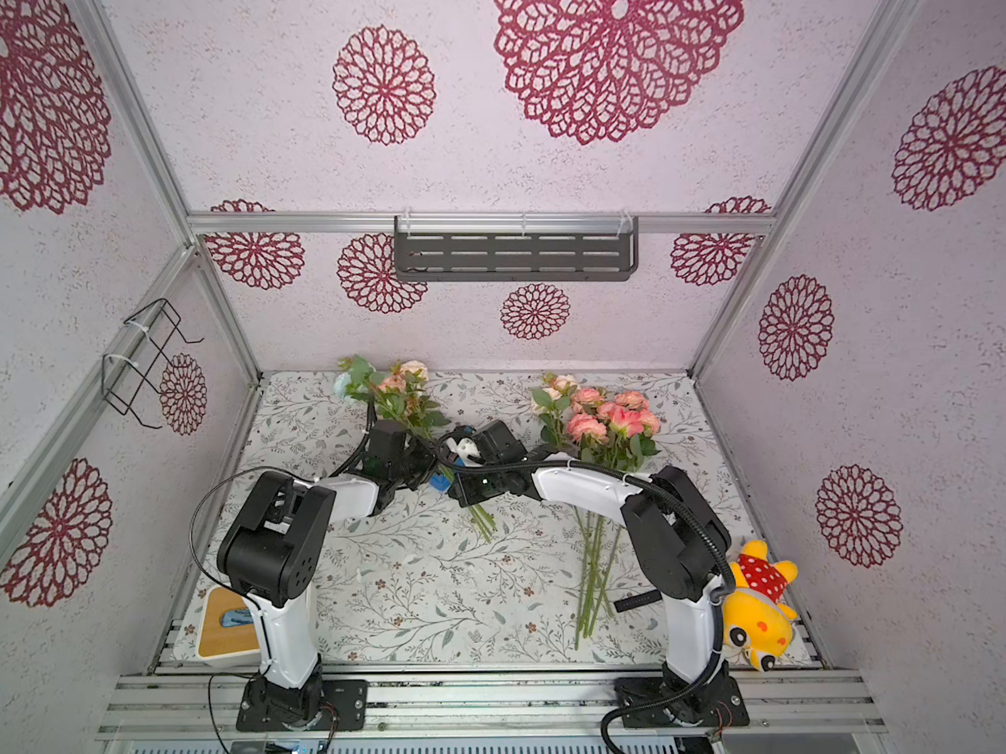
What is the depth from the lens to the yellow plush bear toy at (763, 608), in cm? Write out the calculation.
Physical size: about 21.5 cm
Opposite edges: (763, 543), (763, 672)
Size in pixels = 672 - 543 = 129 px
Focal length: about 470 px
Distance = focal length * physical size / size in pixels = 470 * 21.5 / 129 = 78.3 cm
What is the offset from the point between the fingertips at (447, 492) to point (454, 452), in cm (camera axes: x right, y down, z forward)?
1.4, -8.5, -5.4
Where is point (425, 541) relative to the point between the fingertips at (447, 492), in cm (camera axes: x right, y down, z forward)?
-4.4, 9.7, -0.3
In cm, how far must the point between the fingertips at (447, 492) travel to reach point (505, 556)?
16.8
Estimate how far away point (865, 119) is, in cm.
77.5
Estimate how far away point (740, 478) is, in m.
1.094
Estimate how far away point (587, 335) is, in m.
1.206
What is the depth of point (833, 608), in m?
0.843
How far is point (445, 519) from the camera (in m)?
0.973
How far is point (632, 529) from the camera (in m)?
0.541
